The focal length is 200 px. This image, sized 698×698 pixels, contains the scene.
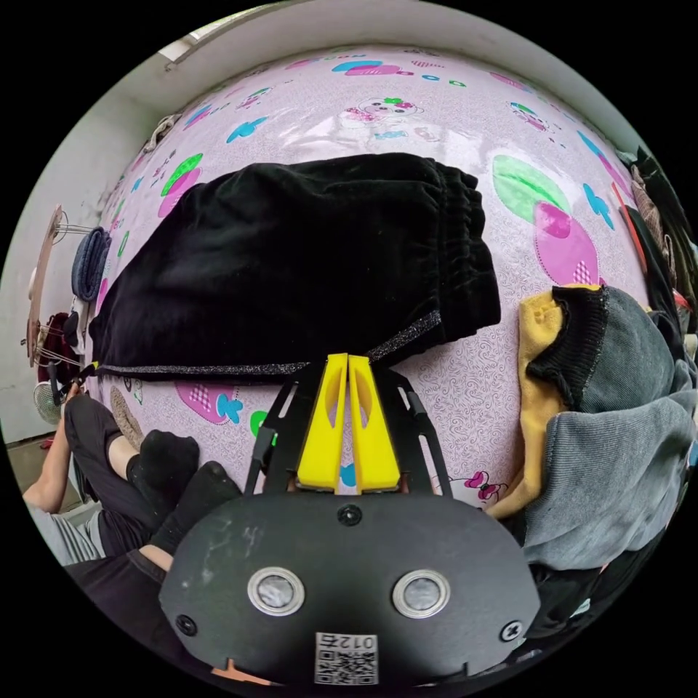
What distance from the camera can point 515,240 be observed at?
234mm

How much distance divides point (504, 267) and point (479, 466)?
31.3 cm

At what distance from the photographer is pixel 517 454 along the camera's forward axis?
24.8 cm

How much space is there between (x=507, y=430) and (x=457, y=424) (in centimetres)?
9.1

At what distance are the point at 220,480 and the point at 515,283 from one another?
2.016 ft

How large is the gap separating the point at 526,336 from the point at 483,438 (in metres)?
0.163

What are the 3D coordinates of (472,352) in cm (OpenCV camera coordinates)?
(17.2, -0.7, 25.9)

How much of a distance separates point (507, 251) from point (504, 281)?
0.054m

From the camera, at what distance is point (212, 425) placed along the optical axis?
34.6 centimetres

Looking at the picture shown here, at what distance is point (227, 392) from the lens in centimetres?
33.3

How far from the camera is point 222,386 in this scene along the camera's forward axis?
13.19 inches

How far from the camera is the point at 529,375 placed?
0.228m

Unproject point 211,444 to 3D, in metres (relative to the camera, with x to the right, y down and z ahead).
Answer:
(-0.296, 0.182, 0.349)

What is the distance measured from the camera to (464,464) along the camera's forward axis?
266 mm

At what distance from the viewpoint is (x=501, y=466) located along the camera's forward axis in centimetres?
25.4

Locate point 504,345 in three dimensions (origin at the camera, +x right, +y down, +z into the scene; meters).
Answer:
(0.224, -0.018, 0.249)

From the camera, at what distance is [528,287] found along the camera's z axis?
9.28 inches

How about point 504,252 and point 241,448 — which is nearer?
point 504,252

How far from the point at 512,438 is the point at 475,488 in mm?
102

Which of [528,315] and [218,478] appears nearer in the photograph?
[528,315]
